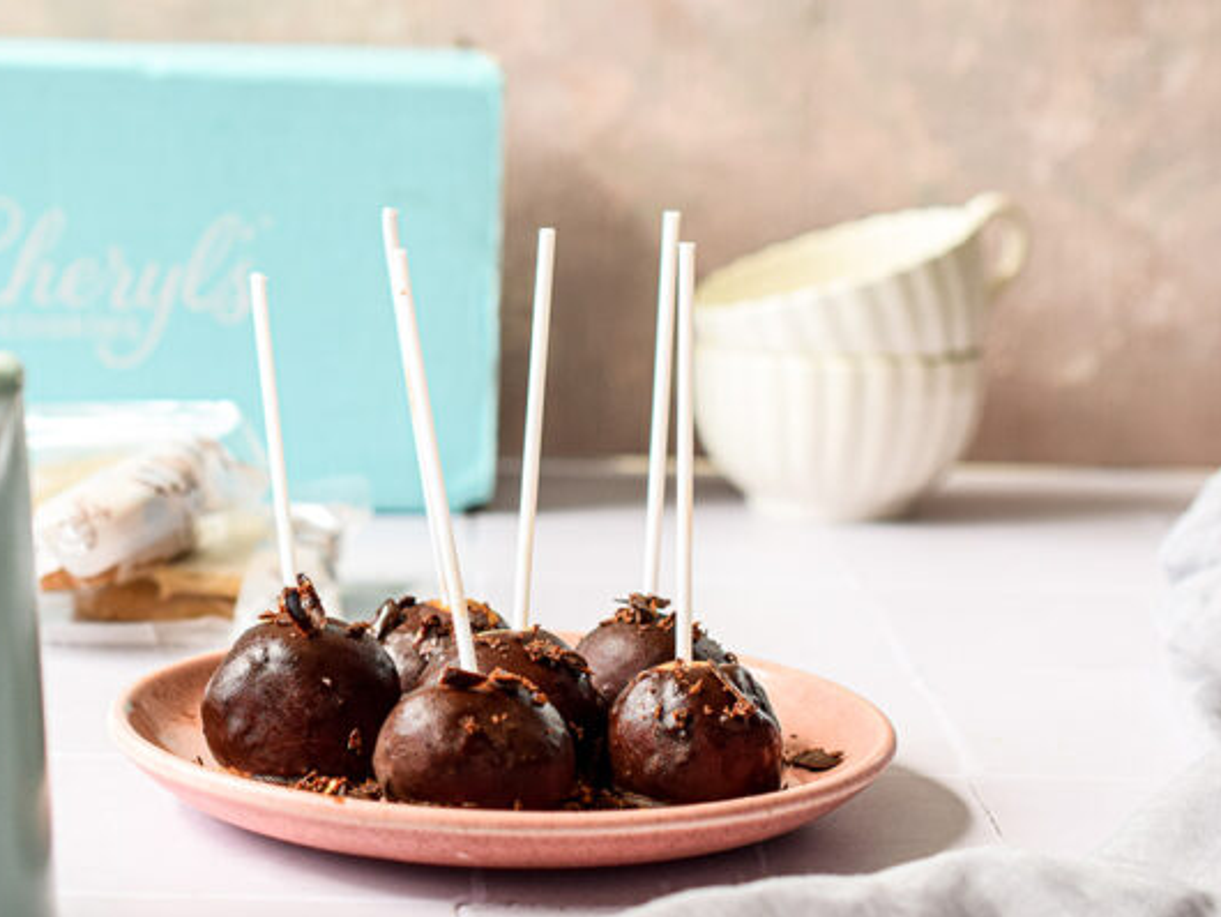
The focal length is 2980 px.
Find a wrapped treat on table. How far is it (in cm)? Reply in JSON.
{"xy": [160, 524], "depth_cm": 87.8}
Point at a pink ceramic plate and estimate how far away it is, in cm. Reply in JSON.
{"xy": [505, 835], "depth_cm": 64.5}
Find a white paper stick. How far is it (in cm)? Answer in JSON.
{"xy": [425, 438], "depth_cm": 67.2}
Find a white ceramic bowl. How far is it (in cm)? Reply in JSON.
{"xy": [871, 284], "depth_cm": 106.3}
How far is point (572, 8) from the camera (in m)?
1.182
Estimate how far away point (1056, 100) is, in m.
1.195
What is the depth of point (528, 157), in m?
1.192
